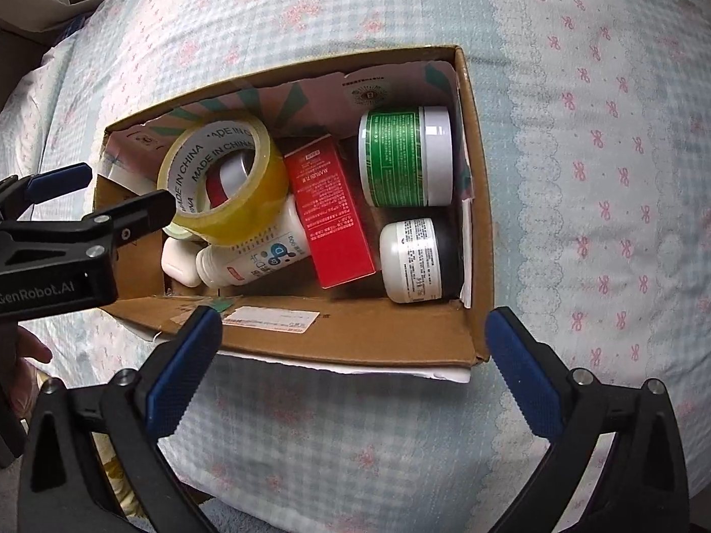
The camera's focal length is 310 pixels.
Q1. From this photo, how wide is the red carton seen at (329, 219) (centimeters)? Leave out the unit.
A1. 4.0

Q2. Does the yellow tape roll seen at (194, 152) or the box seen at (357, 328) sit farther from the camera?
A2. yellow tape roll

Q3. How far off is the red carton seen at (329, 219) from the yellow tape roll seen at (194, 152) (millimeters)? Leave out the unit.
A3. 124

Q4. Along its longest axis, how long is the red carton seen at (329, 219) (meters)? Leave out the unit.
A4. 0.103

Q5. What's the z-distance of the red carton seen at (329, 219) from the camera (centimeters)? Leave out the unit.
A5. 21.3

